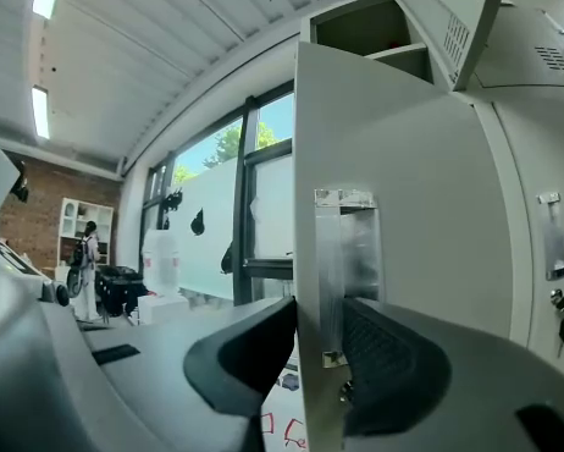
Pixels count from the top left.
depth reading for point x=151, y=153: 2.56m
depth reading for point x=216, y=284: 1.61m
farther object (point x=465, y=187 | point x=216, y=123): Point x=216, y=123
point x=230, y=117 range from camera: 1.77m
